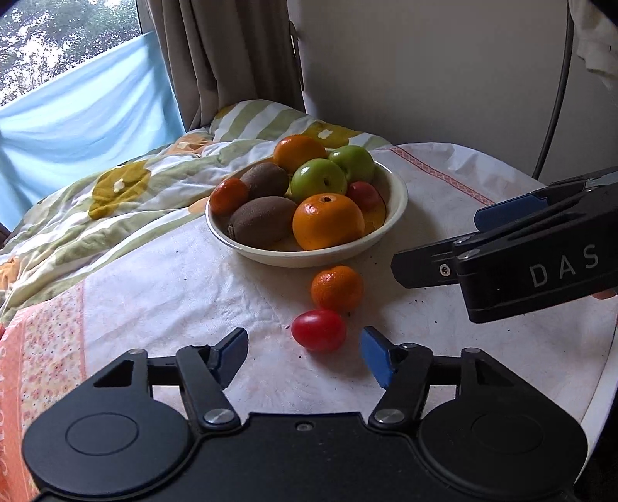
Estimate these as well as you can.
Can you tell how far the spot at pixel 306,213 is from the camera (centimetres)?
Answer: Depth: 22.5 centimetres.
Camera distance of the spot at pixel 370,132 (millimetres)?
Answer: That's 1084 millimetres.
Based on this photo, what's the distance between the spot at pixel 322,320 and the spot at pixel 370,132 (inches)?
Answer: approx 43.9 inches
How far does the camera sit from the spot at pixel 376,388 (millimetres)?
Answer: 168 millimetres.
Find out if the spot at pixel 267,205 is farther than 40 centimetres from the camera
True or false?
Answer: false
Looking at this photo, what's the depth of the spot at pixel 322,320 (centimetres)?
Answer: About 18.0 centimetres from the camera.
